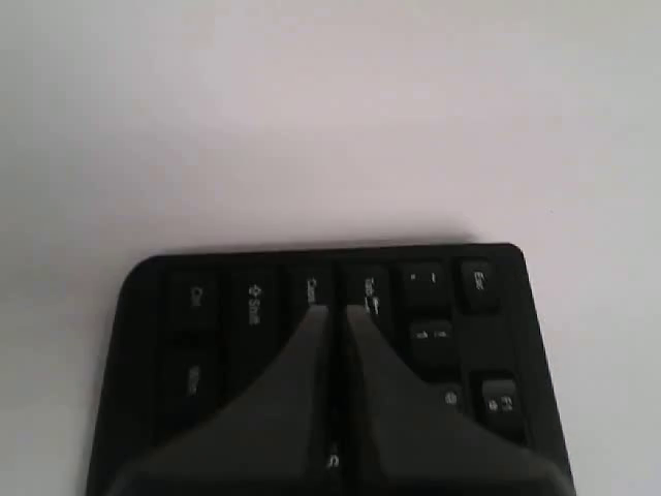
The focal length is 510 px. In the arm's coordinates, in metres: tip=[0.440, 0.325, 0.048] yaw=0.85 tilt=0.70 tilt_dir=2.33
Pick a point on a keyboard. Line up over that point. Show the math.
Keyboard: at (205, 322)
Going straight down, the gripper lands at: (316, 382)
Offset right in the picture: about -0.037 m
Offset up in the picture: about 0.016 m
Picture right, in the arm's axes = (cos(yaw), sin(yaw)) = (cos(0.85), sin(0.85)) = (0.660, 0.751)
Picture up, in the arm's axes = (-sin(yaw), cos(yaw)) = (-0.751, 0.660)
Move = offset right * picture right + offset up * picture up = -0.037 * (0.660, 0.751) + 0.016 * (-0.751, 0.660) = (-0.036, -0.017) m
Goal = tip + move = (0.440, 0.325) + (-0.036, -0.017) = (0.404, 0.308) m
Length of the move = sqrt((-0.036)^2 + (-0.017)^2) = 0.040 m
Lined up before the move (within 0.02 m)? 0.040 >= 0.02, so no
